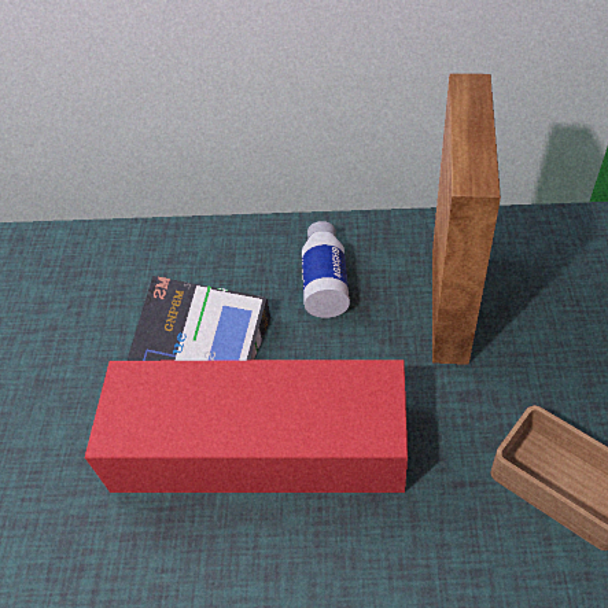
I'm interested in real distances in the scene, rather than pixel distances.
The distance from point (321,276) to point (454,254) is 17.7 centimeters.
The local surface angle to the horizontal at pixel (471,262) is 90 deg.
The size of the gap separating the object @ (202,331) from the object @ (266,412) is 1.6 centimeters.
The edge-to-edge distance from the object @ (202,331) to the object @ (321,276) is 3.6 centimeters.
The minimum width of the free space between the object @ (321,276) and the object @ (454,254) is 8.4 centimeters.
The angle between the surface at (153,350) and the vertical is 68 deg.
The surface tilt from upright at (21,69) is 0 deg.
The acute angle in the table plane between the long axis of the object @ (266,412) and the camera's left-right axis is 3 deg.
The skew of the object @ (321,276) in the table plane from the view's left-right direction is 88 deg.
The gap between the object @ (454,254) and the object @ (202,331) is 16.5 centimeters.
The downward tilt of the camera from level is 51 deg.
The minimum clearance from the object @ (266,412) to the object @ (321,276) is 9.6 centimeters.
